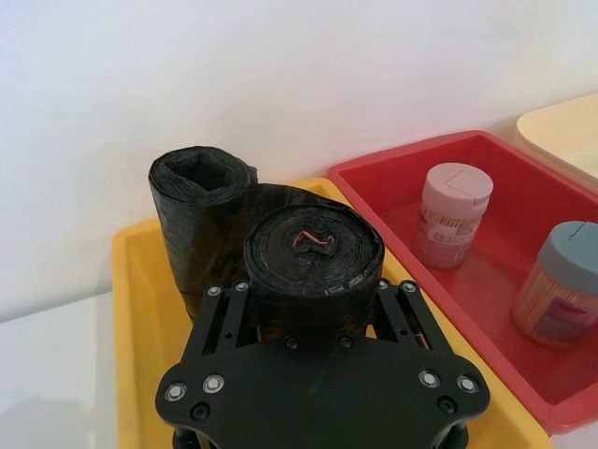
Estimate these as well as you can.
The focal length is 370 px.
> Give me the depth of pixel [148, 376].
0.217 m
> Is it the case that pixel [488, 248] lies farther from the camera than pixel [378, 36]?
yes
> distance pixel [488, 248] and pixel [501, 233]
0.029 m
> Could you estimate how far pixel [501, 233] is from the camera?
0.374 m
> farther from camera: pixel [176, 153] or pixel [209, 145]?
pixel [209, 145]
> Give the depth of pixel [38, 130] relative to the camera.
0.218 m
